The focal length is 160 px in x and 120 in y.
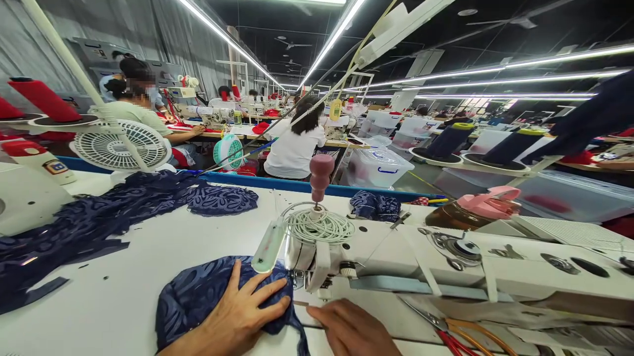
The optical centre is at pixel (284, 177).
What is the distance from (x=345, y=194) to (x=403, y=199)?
0.284 meters

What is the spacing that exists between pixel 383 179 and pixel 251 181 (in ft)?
4.211

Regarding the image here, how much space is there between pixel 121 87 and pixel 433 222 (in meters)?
1.824

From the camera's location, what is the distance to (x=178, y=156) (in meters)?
1.319

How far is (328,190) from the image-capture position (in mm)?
664

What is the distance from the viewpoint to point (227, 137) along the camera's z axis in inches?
42.67

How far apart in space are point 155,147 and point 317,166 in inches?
24.40

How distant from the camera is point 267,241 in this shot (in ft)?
0.664

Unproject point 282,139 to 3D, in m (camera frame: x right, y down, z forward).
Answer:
(-0.016, -0.323, 1.005)

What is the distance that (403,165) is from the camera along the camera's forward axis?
1333 mm

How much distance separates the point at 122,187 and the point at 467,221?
102.6 centimetres

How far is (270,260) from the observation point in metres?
0.183

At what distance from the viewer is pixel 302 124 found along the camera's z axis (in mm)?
918

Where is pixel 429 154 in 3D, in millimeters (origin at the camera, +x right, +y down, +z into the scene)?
(396, -83, 428)

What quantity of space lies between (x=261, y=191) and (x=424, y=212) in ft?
2.190

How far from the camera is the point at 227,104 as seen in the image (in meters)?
1.431

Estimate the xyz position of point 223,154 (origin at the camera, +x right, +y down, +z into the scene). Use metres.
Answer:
(-0.407, -0.200, 1.030)

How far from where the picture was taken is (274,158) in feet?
3.554
